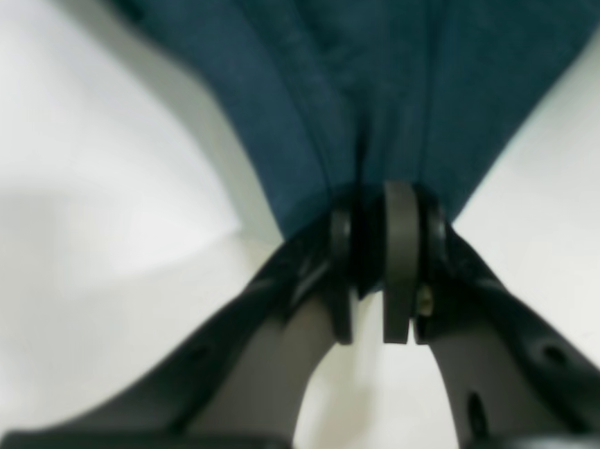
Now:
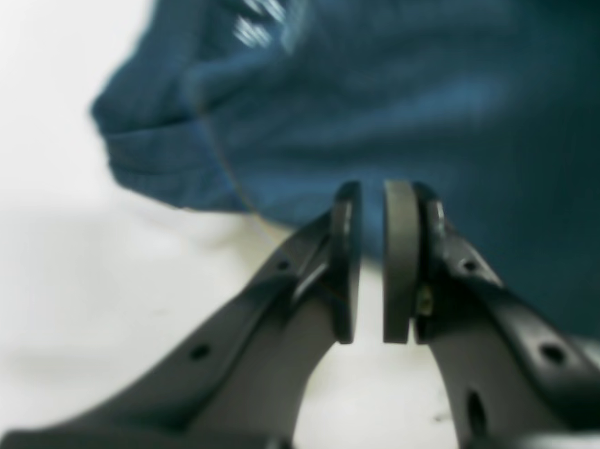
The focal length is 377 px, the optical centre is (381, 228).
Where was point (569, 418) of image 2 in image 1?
on the gripper
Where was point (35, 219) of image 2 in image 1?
out of view
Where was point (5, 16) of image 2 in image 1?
out of view
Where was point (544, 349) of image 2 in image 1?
on the gripper
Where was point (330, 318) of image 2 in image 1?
on the gripper
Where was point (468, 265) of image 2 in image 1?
on the gripper
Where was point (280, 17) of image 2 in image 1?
out of view
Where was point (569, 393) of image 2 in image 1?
on the gripper
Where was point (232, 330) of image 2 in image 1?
on the gripper
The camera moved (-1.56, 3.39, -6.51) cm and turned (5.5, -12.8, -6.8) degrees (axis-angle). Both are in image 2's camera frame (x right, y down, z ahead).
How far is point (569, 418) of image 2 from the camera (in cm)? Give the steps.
Match in image 1: it moves with the camera, so can't triangulate
Depth by eye ≈ 4.9 cm
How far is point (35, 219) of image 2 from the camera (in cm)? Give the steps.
Match in image 1: out of view, so can't triangulate
Depth by eye ≈ 18.1 cm
